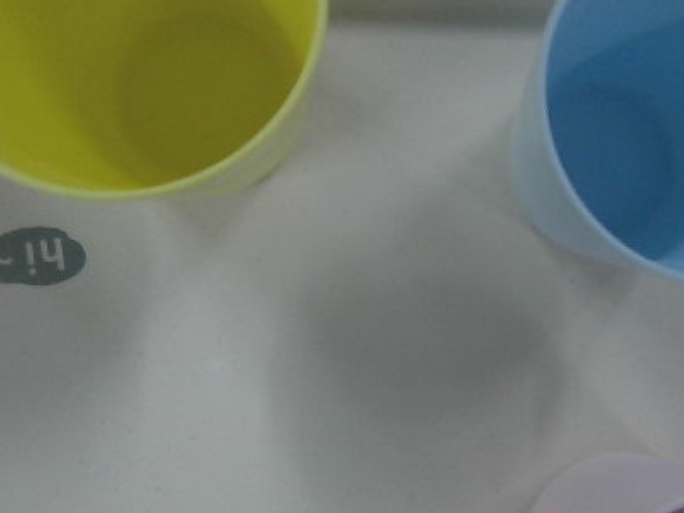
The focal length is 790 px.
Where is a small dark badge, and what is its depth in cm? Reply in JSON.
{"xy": [38, 257], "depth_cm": 21.6}
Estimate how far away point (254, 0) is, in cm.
20.6
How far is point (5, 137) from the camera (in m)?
0.155
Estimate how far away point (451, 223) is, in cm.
23.1
